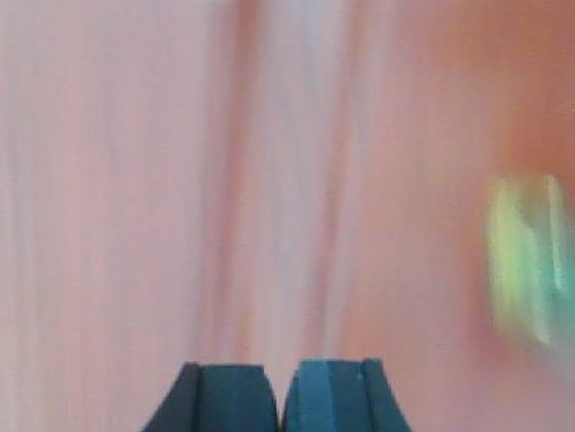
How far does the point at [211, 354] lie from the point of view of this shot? ~373 millimetres.
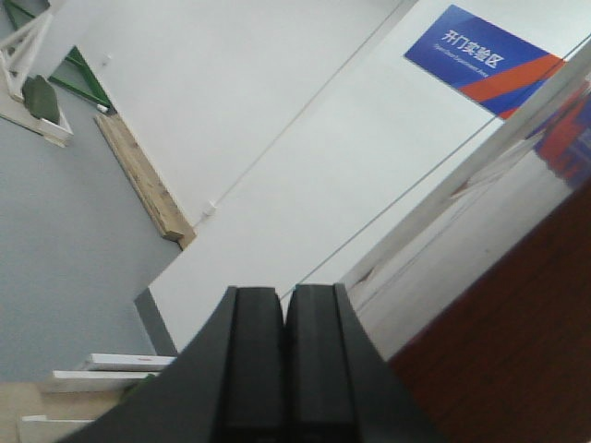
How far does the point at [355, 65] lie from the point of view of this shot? ~2655 millimetres.
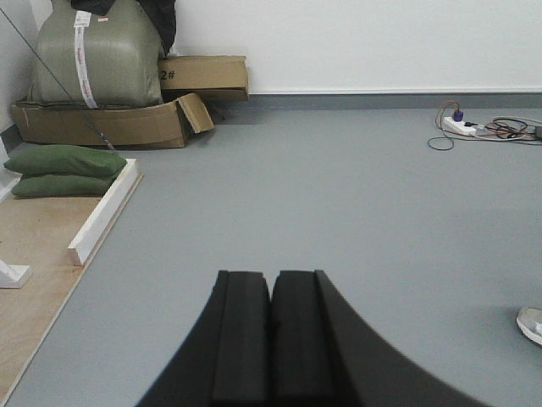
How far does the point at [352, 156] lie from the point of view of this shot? ~2167 millimetres.
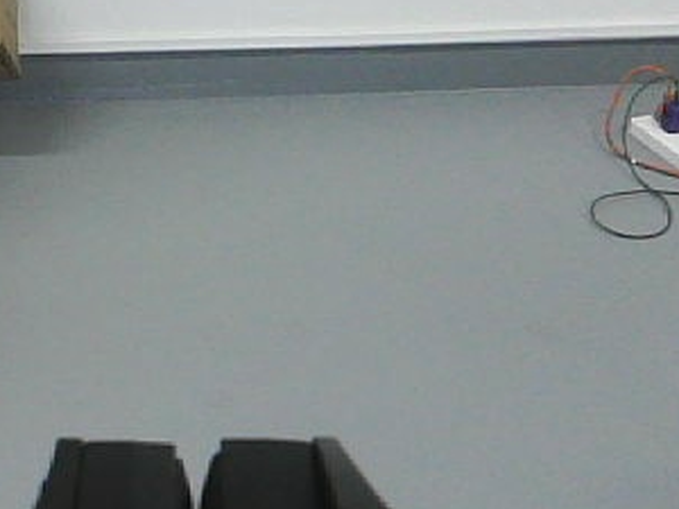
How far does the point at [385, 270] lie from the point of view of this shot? ~1815 millimetres.
